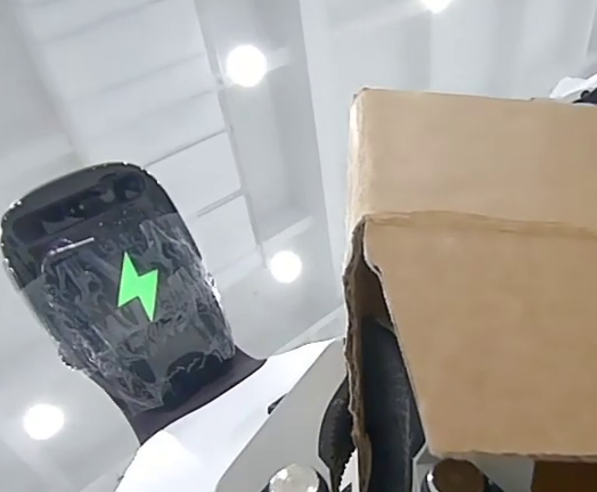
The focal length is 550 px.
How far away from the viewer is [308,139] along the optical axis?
4161 millimetres

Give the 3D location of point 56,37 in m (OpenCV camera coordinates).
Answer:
(-1.153, -0.983, 3.091)

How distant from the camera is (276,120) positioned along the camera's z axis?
4032mm

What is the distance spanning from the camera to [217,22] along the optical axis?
366.5 centimetres

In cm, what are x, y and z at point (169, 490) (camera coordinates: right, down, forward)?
(-9.0, 16.4, 36.7)

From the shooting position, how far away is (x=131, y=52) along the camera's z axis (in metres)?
3.31

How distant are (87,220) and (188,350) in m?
0.14

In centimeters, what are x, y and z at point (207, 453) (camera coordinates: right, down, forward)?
(-6.4, 13.9, 36.6)

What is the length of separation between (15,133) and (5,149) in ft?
0.30

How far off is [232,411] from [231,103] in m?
3.61

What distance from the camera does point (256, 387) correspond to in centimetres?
41.1

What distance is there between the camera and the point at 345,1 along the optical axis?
4.05 m

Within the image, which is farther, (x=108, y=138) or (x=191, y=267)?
(x=108, y=138)

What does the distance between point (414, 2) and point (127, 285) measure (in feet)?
14.31

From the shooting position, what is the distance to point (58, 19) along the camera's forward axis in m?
3.09

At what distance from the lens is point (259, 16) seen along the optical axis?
3787mm

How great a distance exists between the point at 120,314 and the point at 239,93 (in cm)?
350.9

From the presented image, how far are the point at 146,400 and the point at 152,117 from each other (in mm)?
3145

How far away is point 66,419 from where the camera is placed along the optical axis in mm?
3583
